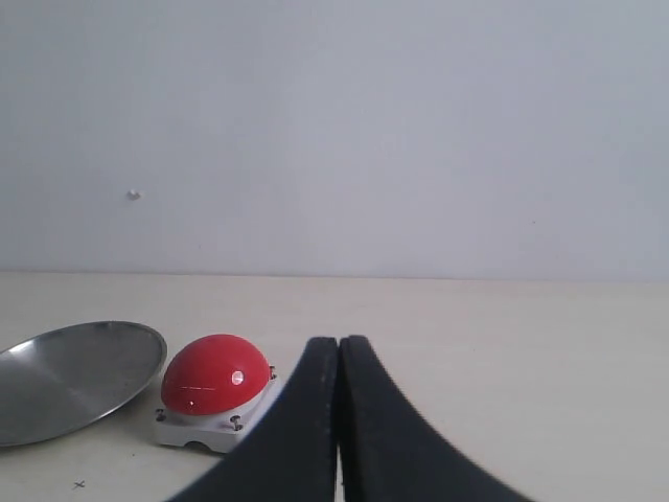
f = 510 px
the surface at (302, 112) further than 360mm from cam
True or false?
true

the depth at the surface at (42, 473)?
414mm

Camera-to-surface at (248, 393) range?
422mm

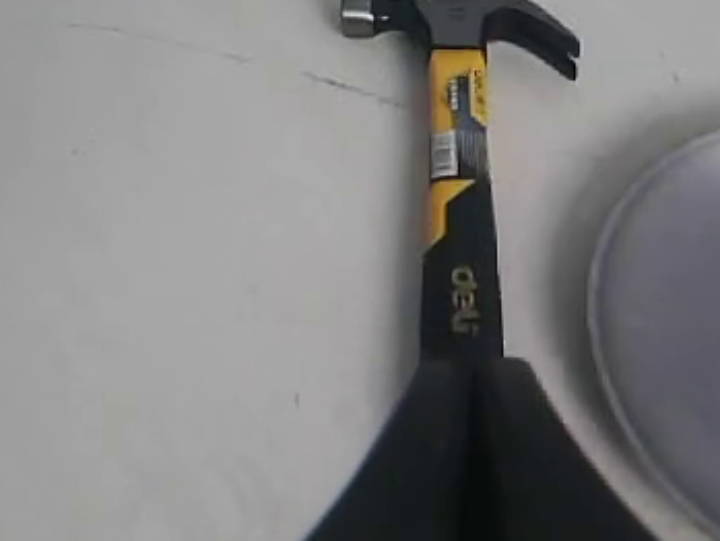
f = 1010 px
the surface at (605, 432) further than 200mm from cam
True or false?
true

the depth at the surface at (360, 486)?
91mm

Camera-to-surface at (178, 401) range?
379mm

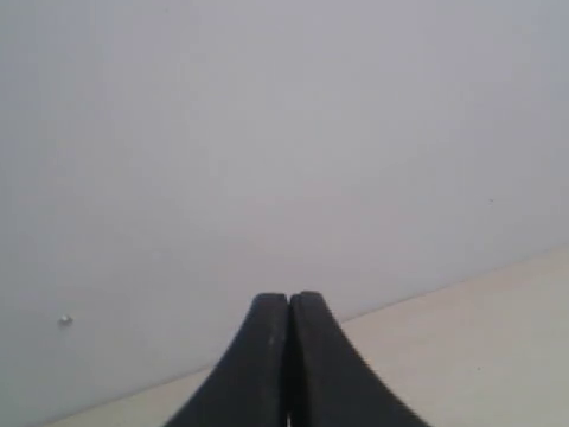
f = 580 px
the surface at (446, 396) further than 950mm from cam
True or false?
false

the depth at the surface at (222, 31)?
635mm

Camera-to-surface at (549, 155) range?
651mm

